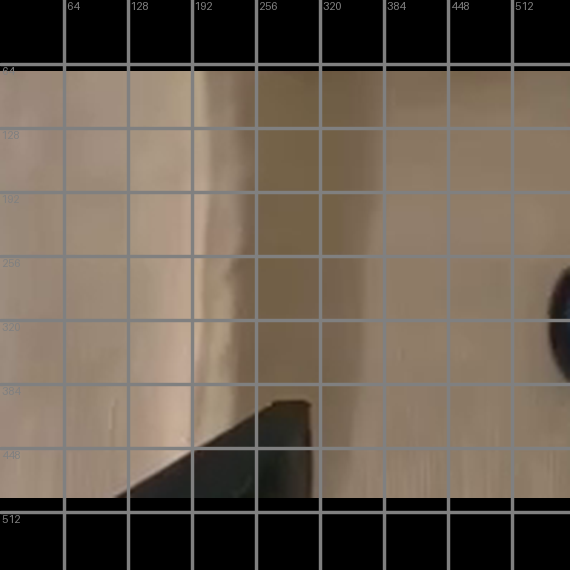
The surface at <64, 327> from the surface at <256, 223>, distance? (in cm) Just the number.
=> 3.8
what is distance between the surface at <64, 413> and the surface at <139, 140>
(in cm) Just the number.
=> 4.9
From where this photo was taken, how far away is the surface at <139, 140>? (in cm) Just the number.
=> 17.0
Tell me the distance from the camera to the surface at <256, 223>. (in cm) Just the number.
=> 16.5
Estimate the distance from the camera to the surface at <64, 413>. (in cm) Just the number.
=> 17.1
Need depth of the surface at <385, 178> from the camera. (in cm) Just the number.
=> 16.1
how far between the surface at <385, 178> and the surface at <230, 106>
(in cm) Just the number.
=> 2.9
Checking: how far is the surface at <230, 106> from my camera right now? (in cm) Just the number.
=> 16.6
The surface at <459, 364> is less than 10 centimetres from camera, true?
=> nope
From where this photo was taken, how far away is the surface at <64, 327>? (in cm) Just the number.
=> 17.2
